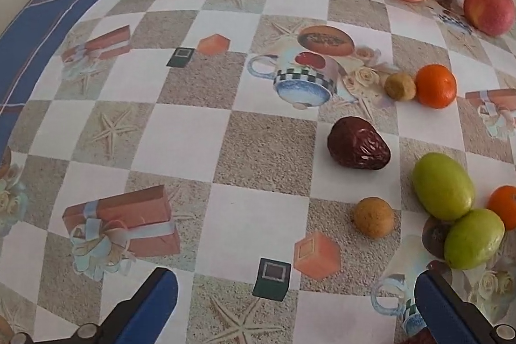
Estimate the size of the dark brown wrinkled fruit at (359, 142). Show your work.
Actual size: about 4.0 cm
Edges: (327, 139), (387, 145)
Apparent size = sqrt((387 - 327)^2 + (145 - 139)^2) = 60 px
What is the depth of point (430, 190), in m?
0.171
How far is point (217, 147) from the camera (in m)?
0.196
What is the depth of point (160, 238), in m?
0.170
